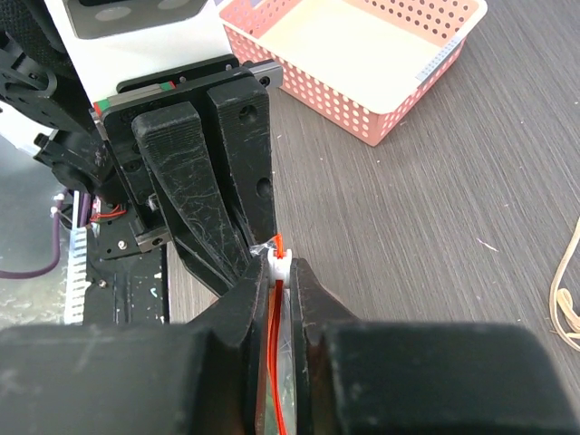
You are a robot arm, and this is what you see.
1. Give me the depth of the surface at (412, 352).
[a] 6 centimeters
[b] 3 centimeters
[c] 2 centimeters
[d] 12 centimeters
[b]
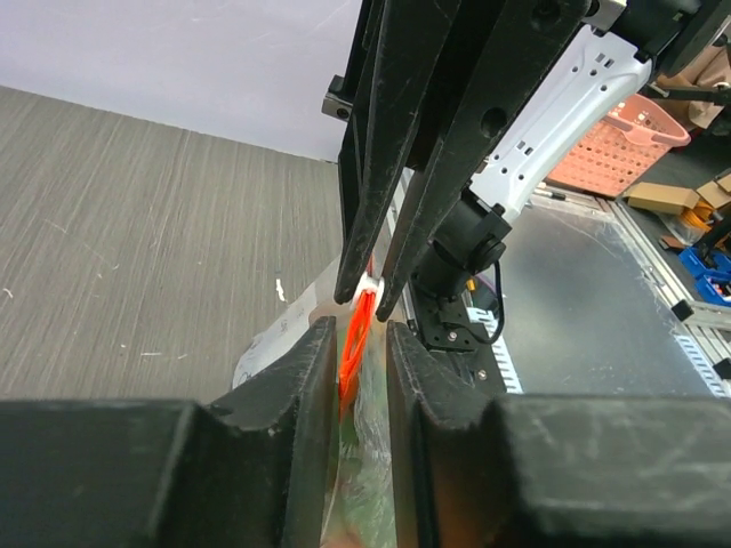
2. Give me the depth of the surface at (465, 228).
[a] 22 centimeters
[b] 69 centimeters
[c] 33 centimeters
[d] 48 centimeters
[d]
